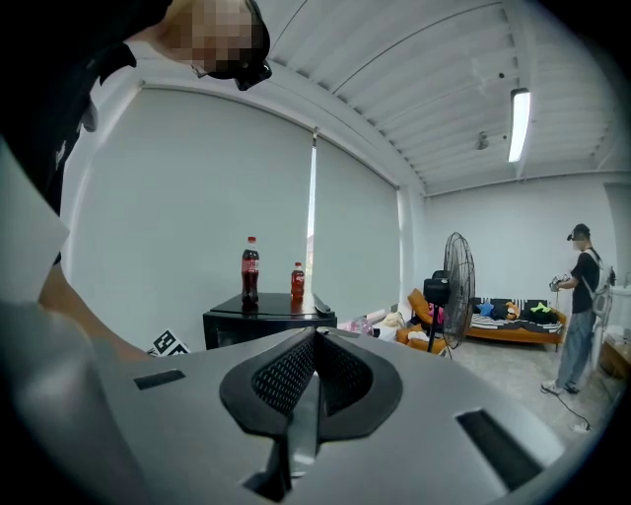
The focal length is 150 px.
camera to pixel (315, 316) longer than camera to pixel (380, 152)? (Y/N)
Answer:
N
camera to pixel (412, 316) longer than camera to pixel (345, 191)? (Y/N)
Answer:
Y
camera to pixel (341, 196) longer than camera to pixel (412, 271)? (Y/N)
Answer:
N
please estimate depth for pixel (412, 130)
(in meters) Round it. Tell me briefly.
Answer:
Approximately 1.3 m.
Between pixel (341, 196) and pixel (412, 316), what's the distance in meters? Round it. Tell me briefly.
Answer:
roughly 1.9 m
